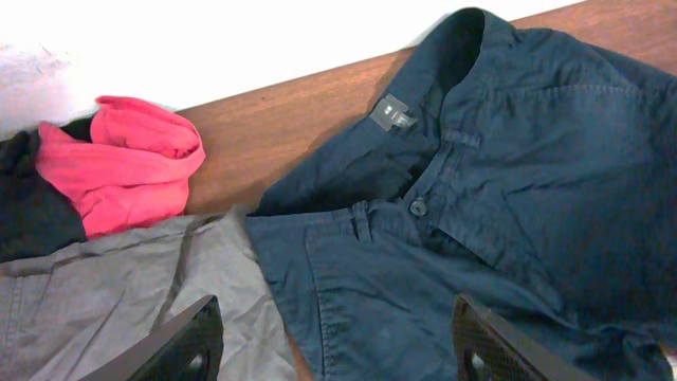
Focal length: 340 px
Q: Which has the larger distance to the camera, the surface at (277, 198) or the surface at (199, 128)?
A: the surface at (199, 128)
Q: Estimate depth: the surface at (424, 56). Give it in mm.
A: roughly 394 mm
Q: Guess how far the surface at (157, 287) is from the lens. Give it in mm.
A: roughly 348 mm
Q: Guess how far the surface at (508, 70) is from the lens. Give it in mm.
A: roughly 375 mm
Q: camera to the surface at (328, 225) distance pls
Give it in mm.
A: roughly 348 mm
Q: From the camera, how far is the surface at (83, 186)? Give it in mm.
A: roughly 390 mm
